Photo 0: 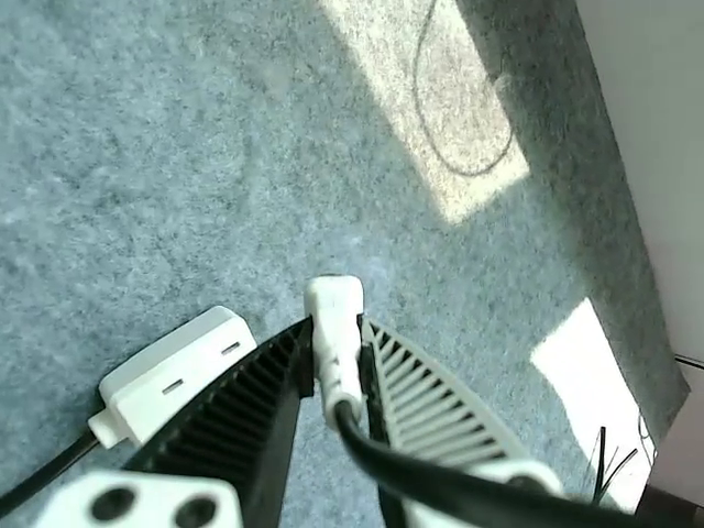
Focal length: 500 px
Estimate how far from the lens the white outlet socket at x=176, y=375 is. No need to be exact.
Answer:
Close to 16 centimeters.
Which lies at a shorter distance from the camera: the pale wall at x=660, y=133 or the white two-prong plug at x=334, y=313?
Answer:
Should be the white two-prong plug.
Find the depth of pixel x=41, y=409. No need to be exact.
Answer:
The depth is 15 centimeters.
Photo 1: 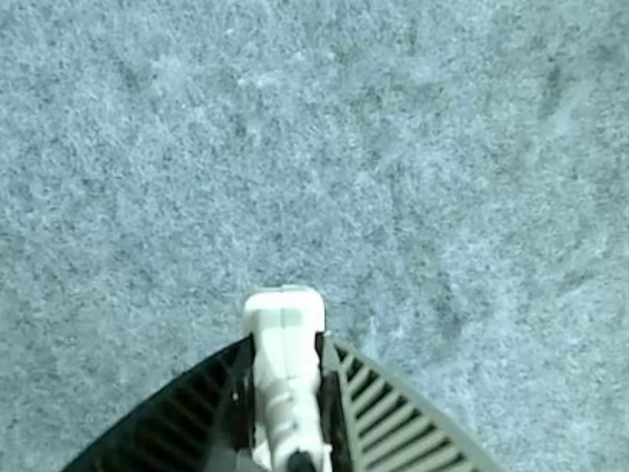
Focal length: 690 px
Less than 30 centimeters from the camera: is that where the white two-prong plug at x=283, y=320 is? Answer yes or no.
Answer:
Yes.
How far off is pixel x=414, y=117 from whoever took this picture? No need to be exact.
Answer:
That's 18 centimeters.
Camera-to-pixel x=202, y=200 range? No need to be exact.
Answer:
It's 19 centimeters away.
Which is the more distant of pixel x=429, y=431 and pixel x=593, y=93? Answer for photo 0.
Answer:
Pixel x=593, y=93 is more distant.
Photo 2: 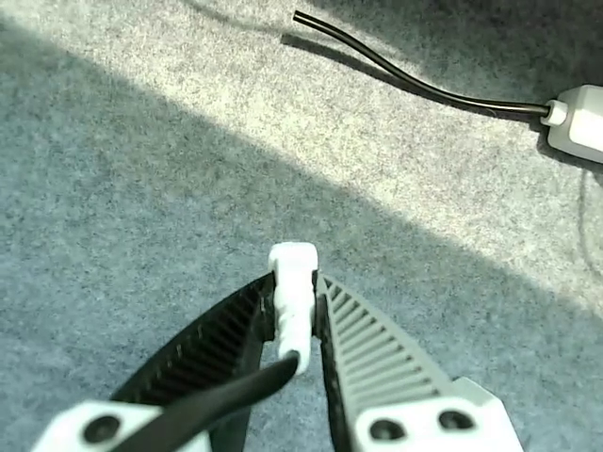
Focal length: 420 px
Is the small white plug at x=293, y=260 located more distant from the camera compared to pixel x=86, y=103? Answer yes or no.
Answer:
No.
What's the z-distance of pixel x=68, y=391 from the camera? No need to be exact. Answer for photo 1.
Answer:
The depth is 20 centimeters.
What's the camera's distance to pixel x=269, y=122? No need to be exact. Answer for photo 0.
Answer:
Roughly 19 centimeters.
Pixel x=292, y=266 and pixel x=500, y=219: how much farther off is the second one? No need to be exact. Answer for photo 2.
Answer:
8 centimeters, approximately.
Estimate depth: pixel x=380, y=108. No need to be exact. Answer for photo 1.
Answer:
Maybe 18 centimeters.
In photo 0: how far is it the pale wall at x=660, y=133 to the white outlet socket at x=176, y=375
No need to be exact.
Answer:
approx 37 centimeters
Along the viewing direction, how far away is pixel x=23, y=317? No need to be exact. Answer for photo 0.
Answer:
The camera is 15 centimeters from pixel x=23, y=317.
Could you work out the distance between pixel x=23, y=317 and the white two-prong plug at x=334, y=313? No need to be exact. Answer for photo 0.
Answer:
Roughly 9 centimeters.
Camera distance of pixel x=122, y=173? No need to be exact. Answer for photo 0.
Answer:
Roughly 16 centimeters.
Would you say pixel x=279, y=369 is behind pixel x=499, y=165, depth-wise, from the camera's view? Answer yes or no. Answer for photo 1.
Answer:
No.
